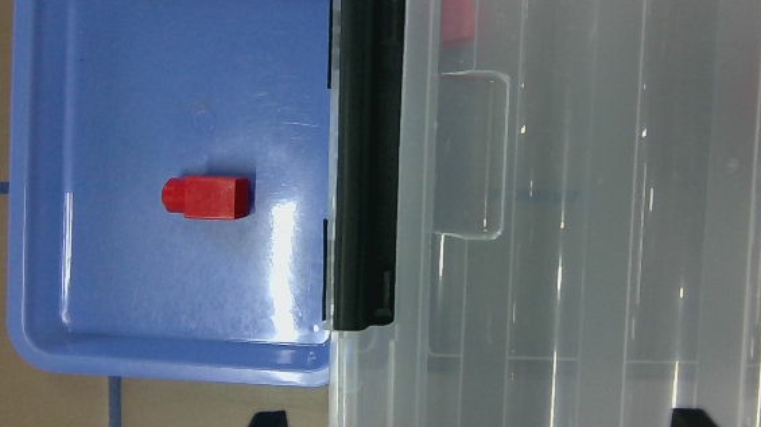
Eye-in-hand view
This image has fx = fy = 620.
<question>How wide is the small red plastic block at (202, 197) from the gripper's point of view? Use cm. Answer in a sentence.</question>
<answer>The small red plastic block at (202, 197) is approximately 3.1 centimetres in width.</answer>
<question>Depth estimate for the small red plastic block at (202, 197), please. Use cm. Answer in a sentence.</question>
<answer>Looking through the camera, the small red plastic block at (202, 197) is about 45.7 centimetres away.</answer>
